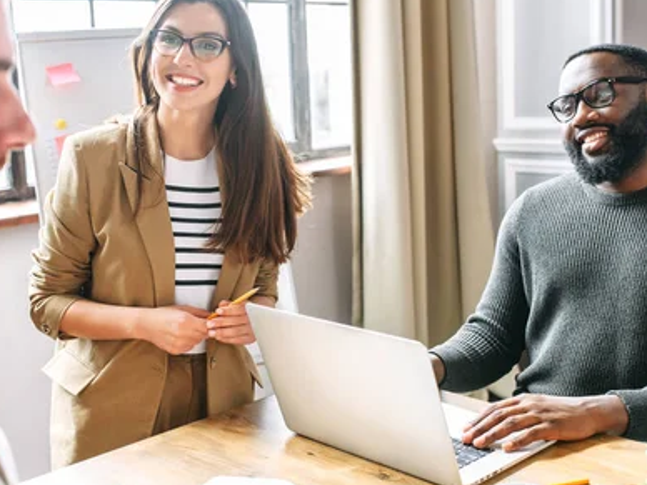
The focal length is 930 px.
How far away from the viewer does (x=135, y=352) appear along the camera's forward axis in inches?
69.2

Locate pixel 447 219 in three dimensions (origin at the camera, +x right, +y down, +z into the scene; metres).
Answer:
(0.45, -0.09, 3.39)

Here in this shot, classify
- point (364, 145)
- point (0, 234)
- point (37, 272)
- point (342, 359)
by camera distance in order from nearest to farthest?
point (342, 359)
point (37, 272)
point (0, 234)
point (364, 145)

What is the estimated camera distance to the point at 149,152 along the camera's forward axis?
1.81m

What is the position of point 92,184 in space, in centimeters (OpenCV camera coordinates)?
(-45, -11, 177)

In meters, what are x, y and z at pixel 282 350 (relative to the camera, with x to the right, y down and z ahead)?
(-0.06, 0.17, 1.42)

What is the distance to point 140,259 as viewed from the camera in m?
1.77

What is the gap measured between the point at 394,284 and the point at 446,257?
36cm

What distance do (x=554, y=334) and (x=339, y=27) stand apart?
197 cm

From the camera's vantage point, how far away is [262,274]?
193cm

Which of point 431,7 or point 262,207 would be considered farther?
point 431,7

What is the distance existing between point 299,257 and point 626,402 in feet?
5.93

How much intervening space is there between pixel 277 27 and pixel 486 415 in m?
2.13

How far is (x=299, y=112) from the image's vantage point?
333cm

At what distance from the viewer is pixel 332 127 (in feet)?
11.7

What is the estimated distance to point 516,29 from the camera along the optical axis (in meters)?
3.46

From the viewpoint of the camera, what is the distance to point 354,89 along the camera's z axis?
311 cm

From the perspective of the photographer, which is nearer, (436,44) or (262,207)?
(262,207)

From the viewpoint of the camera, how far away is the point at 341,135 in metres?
3.59

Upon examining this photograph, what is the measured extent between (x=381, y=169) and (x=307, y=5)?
71 centimetres

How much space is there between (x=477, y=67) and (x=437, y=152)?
0.38 metres

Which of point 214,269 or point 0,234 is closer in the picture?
point 214,269

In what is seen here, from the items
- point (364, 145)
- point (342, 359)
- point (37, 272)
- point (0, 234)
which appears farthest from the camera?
point (364, 145)
